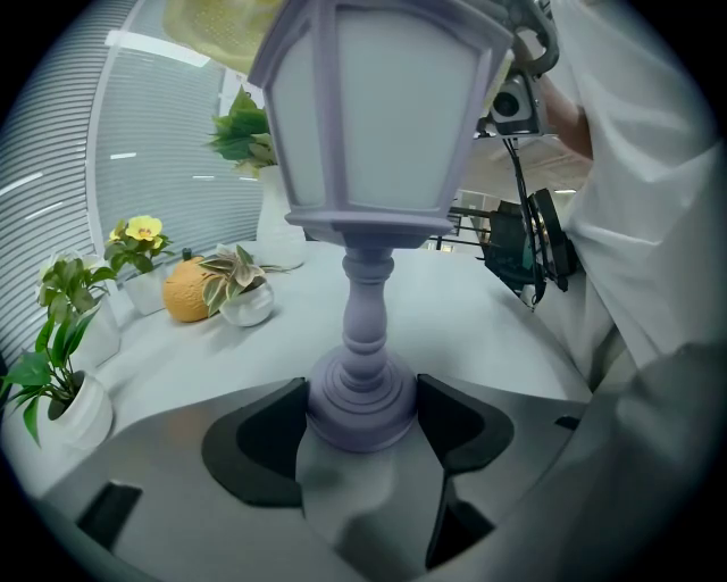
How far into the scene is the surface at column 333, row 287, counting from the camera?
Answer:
265mm.
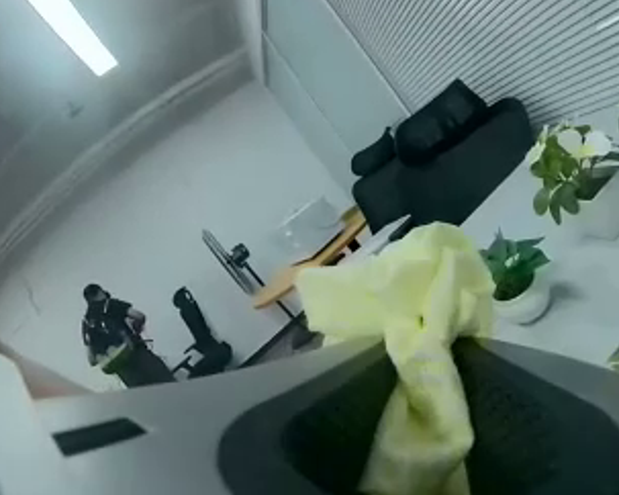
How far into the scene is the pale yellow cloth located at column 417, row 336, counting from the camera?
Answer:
98mm.
